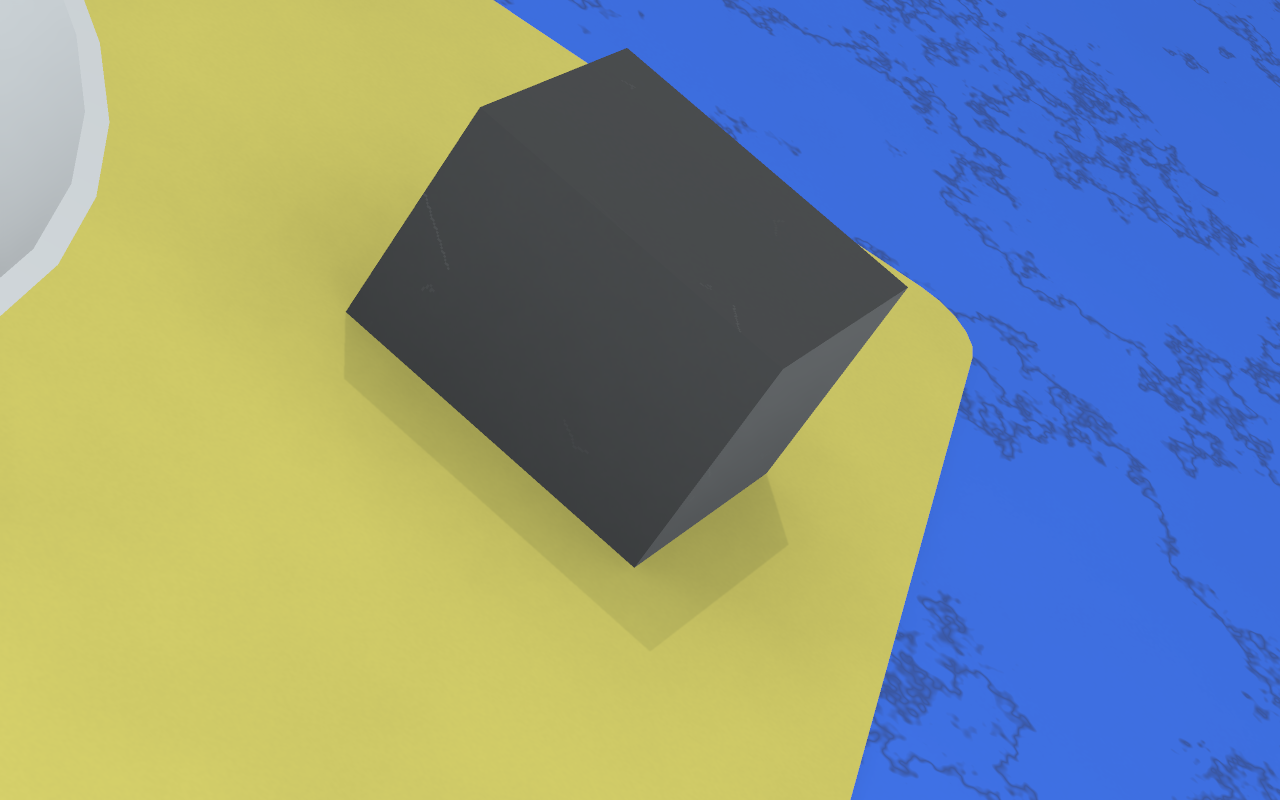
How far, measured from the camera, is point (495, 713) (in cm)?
43.0

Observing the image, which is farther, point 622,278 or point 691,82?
point 691,82

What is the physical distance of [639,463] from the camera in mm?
469

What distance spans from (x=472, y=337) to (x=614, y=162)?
31 millimetres

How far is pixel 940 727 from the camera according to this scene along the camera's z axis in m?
0.49

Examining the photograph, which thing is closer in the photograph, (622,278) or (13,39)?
(13,39)

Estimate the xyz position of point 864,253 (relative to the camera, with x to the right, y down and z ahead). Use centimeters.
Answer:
(3.3, -2.1, 49.7)

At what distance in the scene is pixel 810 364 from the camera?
472mm

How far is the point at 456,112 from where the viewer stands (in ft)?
1.80

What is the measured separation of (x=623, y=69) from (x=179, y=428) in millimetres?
98

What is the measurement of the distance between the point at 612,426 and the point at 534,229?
0.03m

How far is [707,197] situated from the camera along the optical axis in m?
0.48

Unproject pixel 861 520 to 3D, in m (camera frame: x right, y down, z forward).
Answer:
(0.034, 0.018, 0.519)

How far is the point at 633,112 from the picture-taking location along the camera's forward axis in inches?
19.29

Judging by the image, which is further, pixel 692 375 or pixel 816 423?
pixel 816 423

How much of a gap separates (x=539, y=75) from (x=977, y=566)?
0.379 feet

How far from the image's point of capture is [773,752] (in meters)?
0.46
